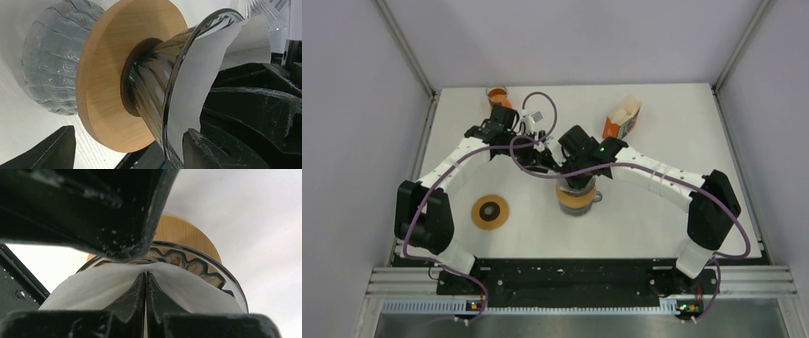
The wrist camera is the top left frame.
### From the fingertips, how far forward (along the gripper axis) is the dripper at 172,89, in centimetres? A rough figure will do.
About 2 centimetres.

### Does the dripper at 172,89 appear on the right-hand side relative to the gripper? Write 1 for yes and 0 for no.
1

